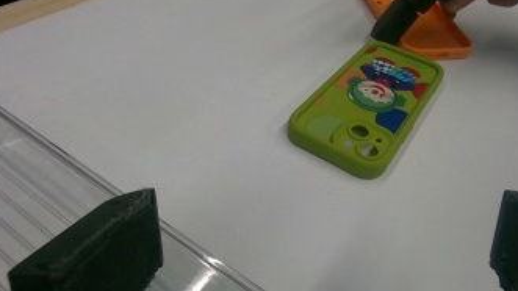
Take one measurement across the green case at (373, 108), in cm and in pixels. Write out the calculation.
Physical size ~ 7.5 cm
Edge pixels: (327, 81), (410, 131)
Size in pixels = sqrt((410 - 327)**2 + (131 - 81)**2) = 97 px
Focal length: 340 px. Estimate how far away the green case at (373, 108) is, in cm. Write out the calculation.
Depth = focal length * physical size / size in pixels = 340 * 7.5 / 97 = 26.3 cm
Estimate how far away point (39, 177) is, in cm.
20.3
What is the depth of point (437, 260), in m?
0.189
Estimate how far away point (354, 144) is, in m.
0.226
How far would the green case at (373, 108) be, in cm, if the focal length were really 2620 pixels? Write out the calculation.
Depth = focal length * physical size / size in pixels = 2620 * 7.5 / 97 = 202.6 cm
